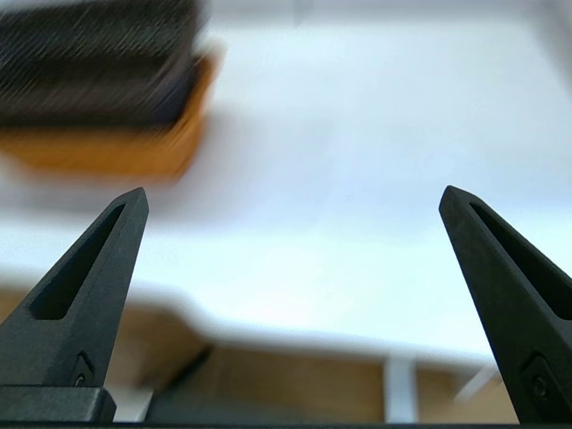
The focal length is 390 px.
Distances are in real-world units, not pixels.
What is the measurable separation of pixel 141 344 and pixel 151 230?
0.133m

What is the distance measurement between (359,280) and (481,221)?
0.252m

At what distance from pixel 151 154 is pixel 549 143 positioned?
452 mm

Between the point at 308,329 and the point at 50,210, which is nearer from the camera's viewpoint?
the point at 308,329

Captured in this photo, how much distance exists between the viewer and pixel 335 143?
0.492 meters

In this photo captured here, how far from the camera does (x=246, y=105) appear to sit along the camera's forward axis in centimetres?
56.5

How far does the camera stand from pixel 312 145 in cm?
49.3

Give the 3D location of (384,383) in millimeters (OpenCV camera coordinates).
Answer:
(73, 127, 293)

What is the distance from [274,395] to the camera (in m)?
0.290

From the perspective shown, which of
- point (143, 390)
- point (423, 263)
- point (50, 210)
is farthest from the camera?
point (50, 210)

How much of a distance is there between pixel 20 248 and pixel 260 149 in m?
0.301

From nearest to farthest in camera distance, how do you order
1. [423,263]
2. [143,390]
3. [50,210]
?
[143,390] → [423,263] → [50,210]

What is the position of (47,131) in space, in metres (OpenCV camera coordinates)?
(-0.240, -0.084, 0.370)

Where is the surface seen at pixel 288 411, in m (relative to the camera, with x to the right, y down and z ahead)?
(0.002, 0.145, 0.283)

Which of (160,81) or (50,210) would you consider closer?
(160,81)

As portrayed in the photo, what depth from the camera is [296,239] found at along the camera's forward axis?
39.3cm

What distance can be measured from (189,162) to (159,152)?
0.301ft

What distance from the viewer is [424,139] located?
19.12 inches

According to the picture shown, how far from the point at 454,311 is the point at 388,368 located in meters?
0.079

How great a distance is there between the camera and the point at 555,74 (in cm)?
56.4

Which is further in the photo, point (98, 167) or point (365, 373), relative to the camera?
point (98, 167)

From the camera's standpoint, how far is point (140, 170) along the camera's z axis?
0.427m

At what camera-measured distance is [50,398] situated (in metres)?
0.059
